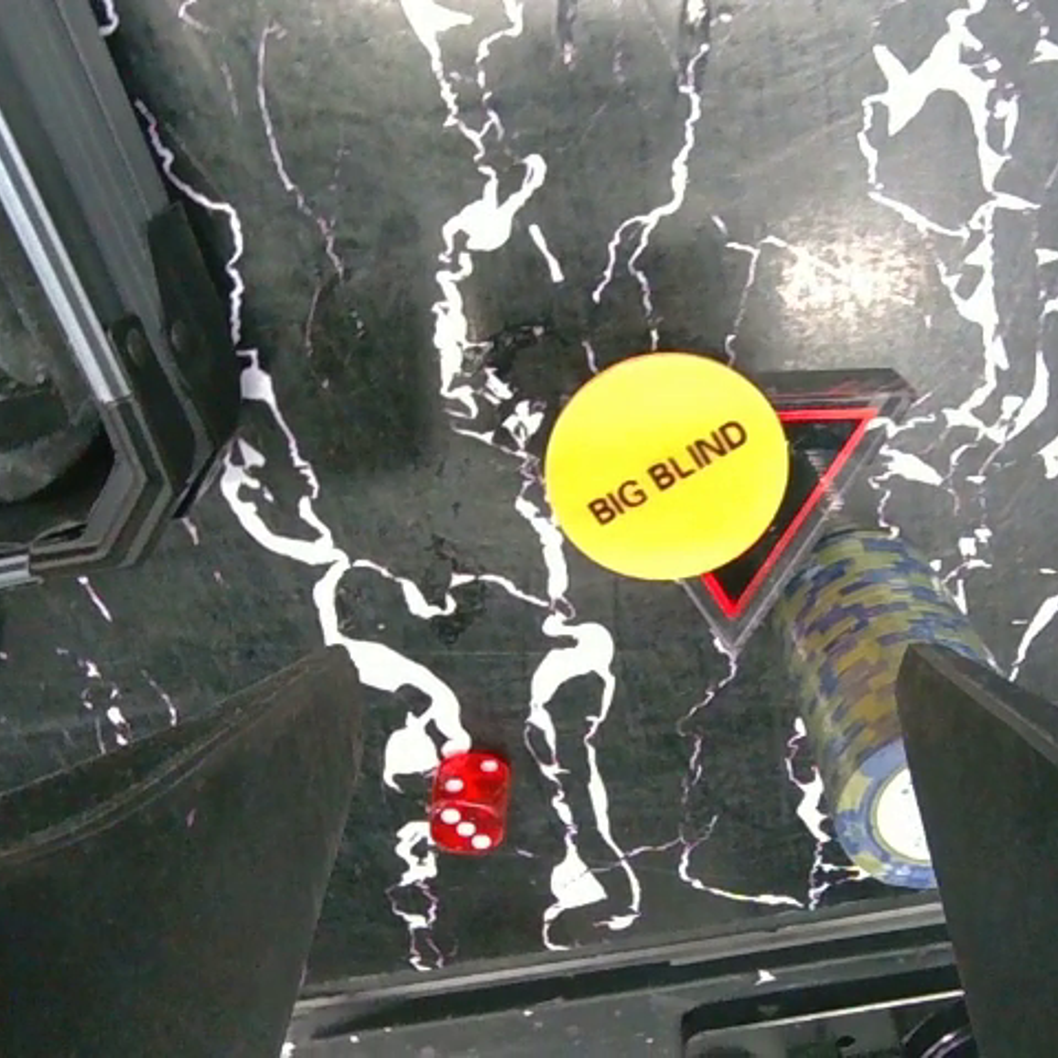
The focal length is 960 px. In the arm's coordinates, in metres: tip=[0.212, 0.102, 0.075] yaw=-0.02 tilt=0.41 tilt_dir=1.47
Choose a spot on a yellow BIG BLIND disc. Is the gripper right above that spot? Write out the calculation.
Yellow BIG BLIND disc: pixel (666, 450)
Spot straight below the gripper: (594, 517)
Offset right in the picture ≈ 0.015 m
Offset up in the picture ≈ 0.014 m
Picture right, in the arm's axes = (cos(yaw), sin(yaw)) = (cos(-0.02), sin(-0.02)) = (1.000, -0.020)
Picture up, in the arm's axes = (-sin(yaw), cos(yaw)) = (0.020, 1.000)
Move = offset right × picture right + offset up × picture up = 0.015 × (1.000, -0.020) + 0.014 × (0.020, 1.000) = (0.015, 0.014) m
Goal = tip + move = (0.212, 0.102) + (0.015, 0.014) = (0.227, 0.116) m
Distance to move = √(0.015² + 0.014²) = 0.021 m
Lined up (within 0.02 m)? 0.021 ≥ 0.02, so no
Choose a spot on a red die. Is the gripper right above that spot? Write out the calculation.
Red die: pixel (470, 792)
Spot straight below the gripper: (594, 517)
Offset right in the picture ≈ -0.031 m
Offset up in the picture ≈ -0.072 m
Picture right, in the arm's axes = (cos(yaw), sin(yaw)) = (cos(-0.02), sin(-0.02)) = (1.000, -0.020)
Picture up, in the arm's axes = (-sin(yaw), cos(yaw)) = (0.020, 1.000)
Move = offset right × picture right + offset up × picture up = -0.031 × (1.000, -0.020) + (-0.072) × (0.020, 1.000) = (-0.032, -0.071) m
Goal = tip + move = (0.212, 0.102) + (-0.032, -0.071) = (0.180, 0.031) m
Distance to move = √((-0.032)² + (-0.071)²) = 0.078 m
Lined up (within 0.02 m)? 0.078 ≥ 0.02, so no
